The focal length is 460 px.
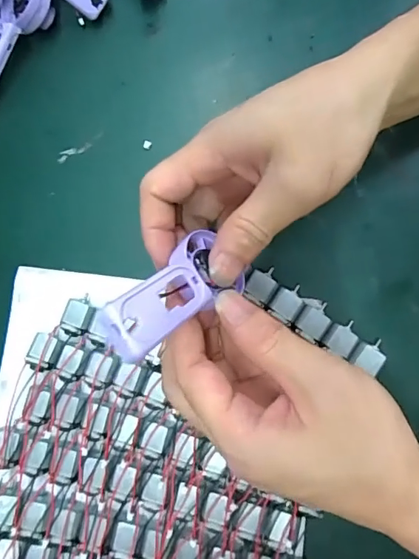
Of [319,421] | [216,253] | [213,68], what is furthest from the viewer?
[213,68]

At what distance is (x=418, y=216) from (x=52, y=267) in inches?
9.95

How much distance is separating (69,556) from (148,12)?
37.2cm

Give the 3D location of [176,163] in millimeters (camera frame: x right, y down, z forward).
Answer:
(-16, -57, 217)

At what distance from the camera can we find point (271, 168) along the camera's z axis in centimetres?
20.4

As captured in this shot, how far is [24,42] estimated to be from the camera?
32.7 cm

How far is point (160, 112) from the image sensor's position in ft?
1.065

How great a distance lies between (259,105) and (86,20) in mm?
201

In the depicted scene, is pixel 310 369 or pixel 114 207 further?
pixel 114 207

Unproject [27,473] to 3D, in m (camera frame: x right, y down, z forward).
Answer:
(-0.114, 0.119, 0.306)

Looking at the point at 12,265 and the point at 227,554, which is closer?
the point at 227,554

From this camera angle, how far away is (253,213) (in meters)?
0.211

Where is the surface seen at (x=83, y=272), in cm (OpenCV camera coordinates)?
(-8.8, -0.7, 32.4)

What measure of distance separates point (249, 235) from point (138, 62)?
0.195 meters

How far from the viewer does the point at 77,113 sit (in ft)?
1.065

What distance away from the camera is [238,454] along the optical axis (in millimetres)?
202

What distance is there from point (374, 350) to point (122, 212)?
7.49 inches

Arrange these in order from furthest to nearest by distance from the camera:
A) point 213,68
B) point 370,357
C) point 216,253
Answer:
point 213,68, point 370,357, point 216,253

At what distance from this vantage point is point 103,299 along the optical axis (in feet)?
1.042

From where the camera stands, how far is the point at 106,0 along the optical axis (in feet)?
1.041

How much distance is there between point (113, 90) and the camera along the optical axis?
0.326 meters

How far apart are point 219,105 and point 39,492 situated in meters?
0.281

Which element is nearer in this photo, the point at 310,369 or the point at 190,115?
the point at 310,369
